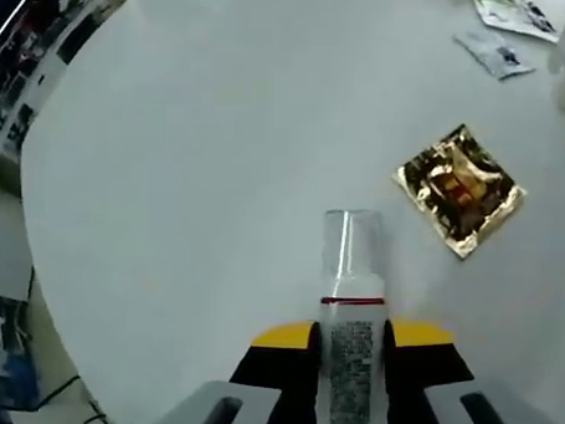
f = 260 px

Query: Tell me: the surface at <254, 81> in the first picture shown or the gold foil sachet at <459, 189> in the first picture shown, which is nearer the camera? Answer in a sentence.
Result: Pretty sure it's the gold foil sachet at <459, 189> in the first picture shown.
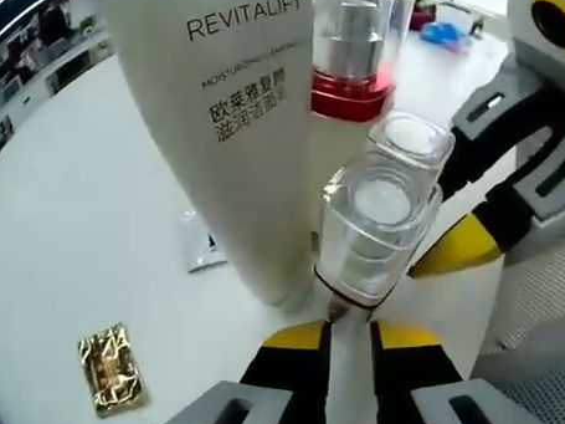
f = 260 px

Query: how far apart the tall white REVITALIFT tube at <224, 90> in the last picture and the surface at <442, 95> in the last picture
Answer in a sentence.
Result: It's about 0.422m.
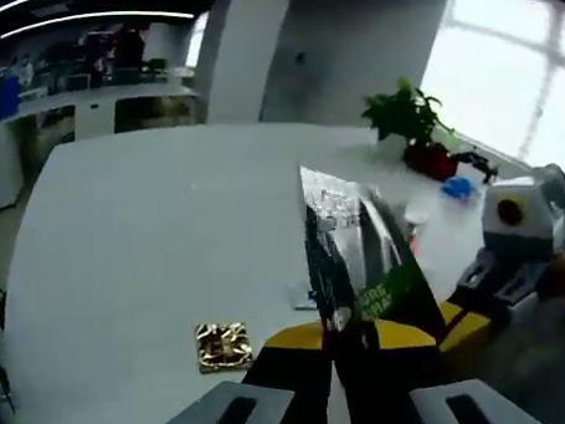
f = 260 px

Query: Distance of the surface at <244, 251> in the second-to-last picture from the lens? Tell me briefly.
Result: Roughly 0.089m.
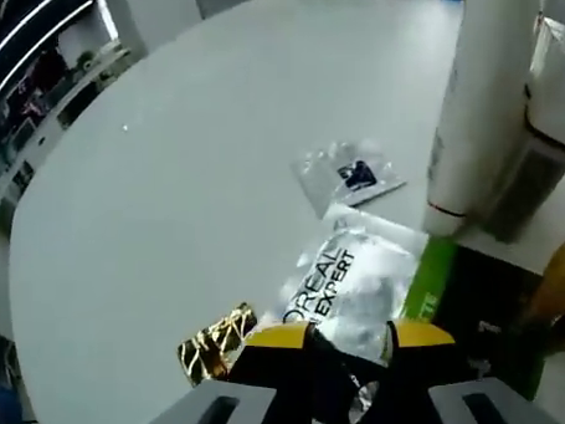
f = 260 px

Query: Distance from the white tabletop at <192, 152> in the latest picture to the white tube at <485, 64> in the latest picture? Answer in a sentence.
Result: I'd say 0.254m.
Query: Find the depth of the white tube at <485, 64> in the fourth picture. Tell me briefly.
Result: About 0.048m from the camera.
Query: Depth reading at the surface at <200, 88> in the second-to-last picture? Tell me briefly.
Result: Maybe 2.529m.
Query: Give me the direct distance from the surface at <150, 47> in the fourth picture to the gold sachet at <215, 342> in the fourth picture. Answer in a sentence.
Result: It's about 2.638m.
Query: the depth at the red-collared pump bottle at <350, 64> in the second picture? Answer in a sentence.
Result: That's 0.076m.
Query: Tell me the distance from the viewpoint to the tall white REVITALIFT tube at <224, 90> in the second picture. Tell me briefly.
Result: Approximately 0.048m.
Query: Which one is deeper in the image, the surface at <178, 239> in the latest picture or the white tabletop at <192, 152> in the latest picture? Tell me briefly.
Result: Probably the white tabletop at <192, 152> in the latest picture.
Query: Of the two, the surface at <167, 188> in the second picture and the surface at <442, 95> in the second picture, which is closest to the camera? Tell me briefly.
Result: Should be the surface at <167, 188> in the second picture.
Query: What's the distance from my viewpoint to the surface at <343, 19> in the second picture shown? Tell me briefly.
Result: 0.064m, roughly.
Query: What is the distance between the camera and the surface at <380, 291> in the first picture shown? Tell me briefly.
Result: 0.101m, roughly.
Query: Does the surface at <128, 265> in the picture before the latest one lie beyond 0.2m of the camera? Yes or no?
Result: Yes
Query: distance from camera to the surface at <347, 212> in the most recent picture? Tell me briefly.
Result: Looks like 0.162m.
